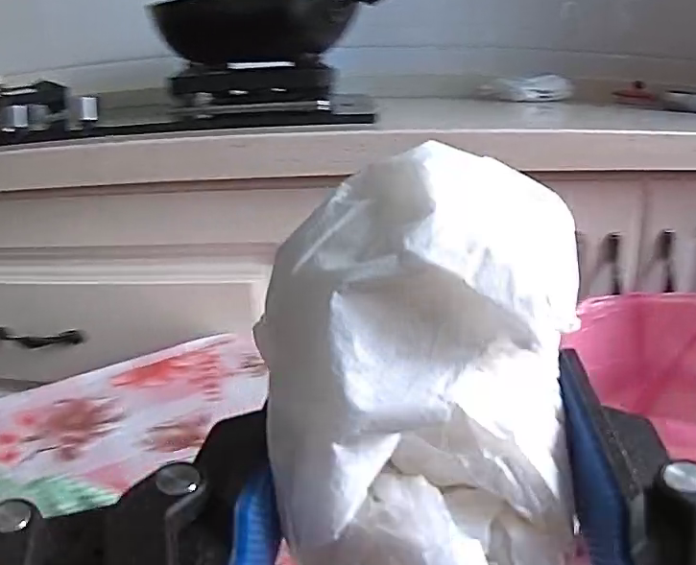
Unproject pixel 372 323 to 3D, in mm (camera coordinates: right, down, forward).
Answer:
(4, 6, 89)

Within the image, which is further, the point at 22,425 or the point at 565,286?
the point at 22,425

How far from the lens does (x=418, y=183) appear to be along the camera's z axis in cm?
10.0

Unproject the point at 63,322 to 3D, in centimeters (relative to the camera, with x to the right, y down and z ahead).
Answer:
(-31.8, 5.1, 60.8)

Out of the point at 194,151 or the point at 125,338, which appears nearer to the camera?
the point at 194,151

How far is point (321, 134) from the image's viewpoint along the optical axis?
506 mm

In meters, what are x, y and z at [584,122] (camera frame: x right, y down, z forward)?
(0.251, -0.170, 0.580)

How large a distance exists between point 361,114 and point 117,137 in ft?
0.82

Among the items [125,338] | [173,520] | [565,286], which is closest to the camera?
[173,520]

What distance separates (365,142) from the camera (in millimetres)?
508

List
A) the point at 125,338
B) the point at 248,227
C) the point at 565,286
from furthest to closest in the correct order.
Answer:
the point at 125,338 → the point at 248,227 → the point at 565,286

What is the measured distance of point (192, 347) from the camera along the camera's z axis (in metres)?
0.57

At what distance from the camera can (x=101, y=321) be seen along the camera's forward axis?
1.986ft

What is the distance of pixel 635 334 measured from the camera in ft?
1.51

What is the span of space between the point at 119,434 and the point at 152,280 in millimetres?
199

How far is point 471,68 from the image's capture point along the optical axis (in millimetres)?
1041

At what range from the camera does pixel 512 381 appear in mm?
93

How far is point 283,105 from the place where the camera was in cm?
69.8

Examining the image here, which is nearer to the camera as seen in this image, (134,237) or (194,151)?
(194,151)

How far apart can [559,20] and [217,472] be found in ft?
3.73

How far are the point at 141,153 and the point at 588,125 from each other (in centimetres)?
44.0

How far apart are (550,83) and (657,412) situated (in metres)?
0.65

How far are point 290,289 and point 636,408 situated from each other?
471 millimetres
